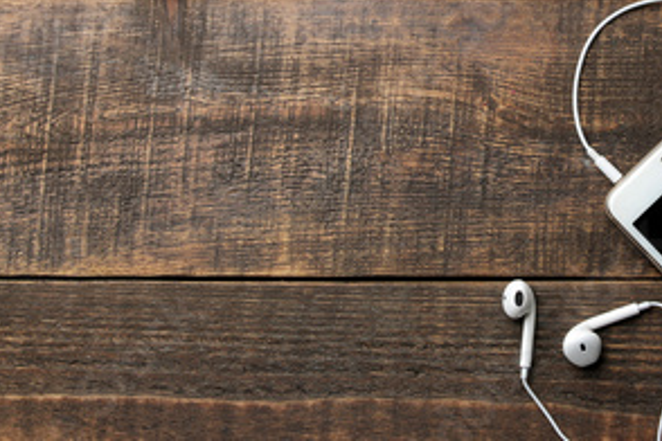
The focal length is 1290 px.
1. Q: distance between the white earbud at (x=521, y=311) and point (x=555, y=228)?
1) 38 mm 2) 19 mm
1) 38 mm
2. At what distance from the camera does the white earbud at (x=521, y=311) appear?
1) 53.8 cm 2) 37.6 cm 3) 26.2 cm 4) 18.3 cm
1) 53.8 cm
